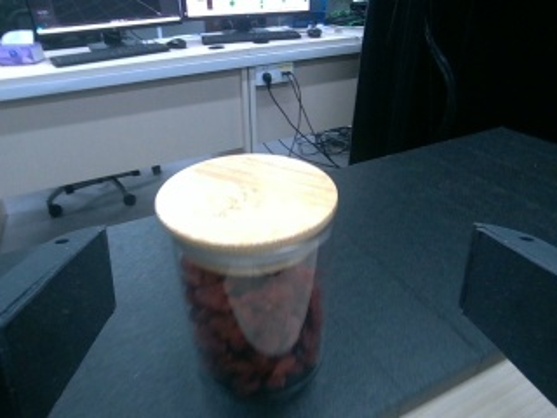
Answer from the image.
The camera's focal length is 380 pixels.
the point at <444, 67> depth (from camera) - 1.2 m
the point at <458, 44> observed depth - 1.2 m
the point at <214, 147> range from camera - 1.7 m
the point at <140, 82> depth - 1.4 m
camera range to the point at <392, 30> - 1.2 m
